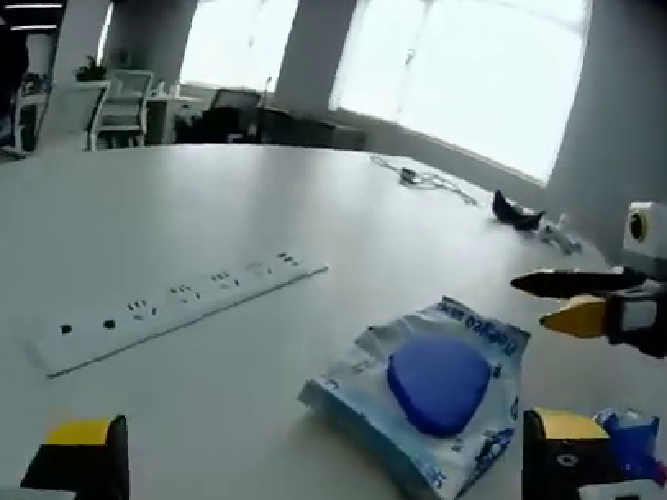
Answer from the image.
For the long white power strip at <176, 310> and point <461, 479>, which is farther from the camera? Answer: Farther: the long white power strip at <176, 310>
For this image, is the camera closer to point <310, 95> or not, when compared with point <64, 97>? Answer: no
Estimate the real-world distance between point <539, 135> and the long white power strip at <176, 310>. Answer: Estimated: 2.30m.
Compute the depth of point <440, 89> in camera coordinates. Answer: 2.18m, roughly.
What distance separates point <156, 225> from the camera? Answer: Roughly 0.36m from the viewpoint.
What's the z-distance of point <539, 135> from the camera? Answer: 1.85m from the camera.
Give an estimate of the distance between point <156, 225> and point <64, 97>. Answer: My estimate is 1.52m.
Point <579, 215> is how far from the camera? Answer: Point <579, 215> sits about 1.75m away.
